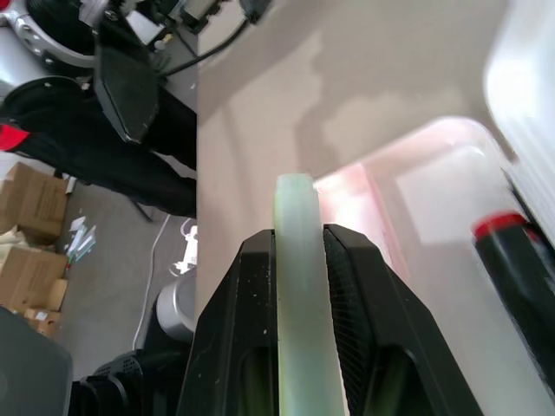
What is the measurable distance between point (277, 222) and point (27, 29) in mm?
223

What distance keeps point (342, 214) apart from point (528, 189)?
0.236 ft

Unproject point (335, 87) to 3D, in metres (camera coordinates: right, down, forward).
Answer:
(0.035, -0.068, 0.193)

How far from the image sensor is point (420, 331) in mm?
61

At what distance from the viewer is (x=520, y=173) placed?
11.2cm

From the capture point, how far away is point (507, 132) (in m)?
0.112

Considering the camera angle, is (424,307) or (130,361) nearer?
(424,307)

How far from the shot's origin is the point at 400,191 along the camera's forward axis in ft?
0.483

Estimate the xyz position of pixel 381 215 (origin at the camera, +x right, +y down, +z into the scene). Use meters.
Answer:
(0.047, 0.003, 0.148)

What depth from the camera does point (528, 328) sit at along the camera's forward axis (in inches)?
3.96

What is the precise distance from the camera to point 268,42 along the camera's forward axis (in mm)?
243

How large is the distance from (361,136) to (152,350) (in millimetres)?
336

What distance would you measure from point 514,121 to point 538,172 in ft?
0.059

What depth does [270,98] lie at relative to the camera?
8.82 inches

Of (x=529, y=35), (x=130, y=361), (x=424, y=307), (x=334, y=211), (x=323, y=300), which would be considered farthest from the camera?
(x=130, y=361)

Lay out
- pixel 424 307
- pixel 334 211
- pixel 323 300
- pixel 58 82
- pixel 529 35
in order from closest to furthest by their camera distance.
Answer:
pixel 424 307, pixel 323 300, pixel 529 35, pixel 334 211, pixel 58 82

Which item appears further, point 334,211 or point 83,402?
point 83,402

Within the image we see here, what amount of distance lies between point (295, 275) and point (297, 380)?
0.082 feet

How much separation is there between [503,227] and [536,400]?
51mm

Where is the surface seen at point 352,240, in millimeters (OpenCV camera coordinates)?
(19, 8, 84)

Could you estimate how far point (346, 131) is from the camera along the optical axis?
178mm

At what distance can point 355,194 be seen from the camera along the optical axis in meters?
0.159

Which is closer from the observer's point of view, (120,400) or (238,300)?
(238,300)
